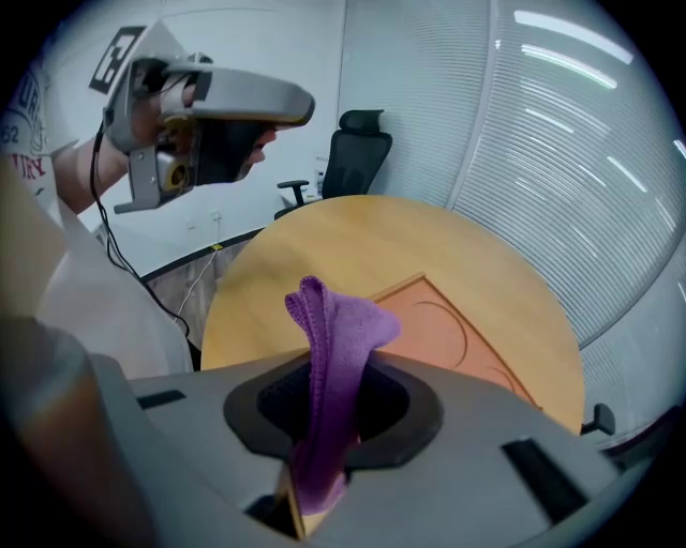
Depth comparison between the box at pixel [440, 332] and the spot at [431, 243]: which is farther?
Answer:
The spot at [431, 243], by depth.
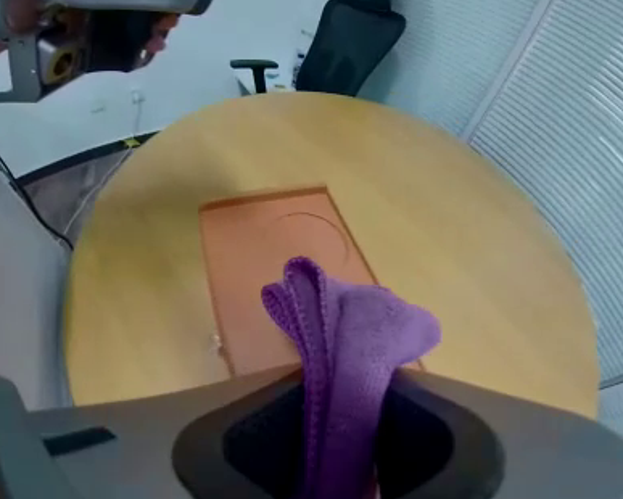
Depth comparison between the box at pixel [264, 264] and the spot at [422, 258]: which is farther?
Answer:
The spot at [422, 258], by depth.
